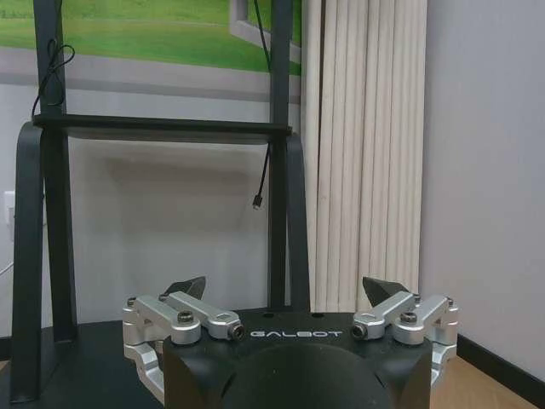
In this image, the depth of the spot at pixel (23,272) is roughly 59.3 cm.
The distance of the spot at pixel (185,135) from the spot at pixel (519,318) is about 84.6 cm.
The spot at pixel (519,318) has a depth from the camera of 74.8 cm.
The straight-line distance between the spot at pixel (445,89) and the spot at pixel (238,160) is 61.4 cm.
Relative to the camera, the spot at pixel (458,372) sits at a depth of 83.0 cm.
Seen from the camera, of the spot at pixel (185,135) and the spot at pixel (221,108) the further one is the spot at pixel (221,108).
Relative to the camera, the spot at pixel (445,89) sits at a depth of 91.9 cm.
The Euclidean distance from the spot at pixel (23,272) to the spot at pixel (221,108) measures 60.6 cm.
